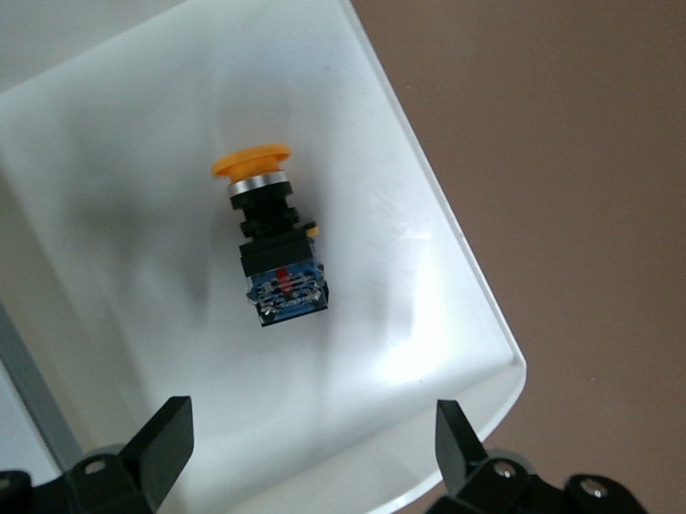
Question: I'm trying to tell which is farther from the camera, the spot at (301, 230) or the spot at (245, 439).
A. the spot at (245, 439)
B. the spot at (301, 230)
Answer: A

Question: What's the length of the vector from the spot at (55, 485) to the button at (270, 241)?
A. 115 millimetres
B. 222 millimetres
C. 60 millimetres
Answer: A

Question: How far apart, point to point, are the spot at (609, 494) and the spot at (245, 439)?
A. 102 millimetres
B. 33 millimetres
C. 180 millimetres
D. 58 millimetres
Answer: C

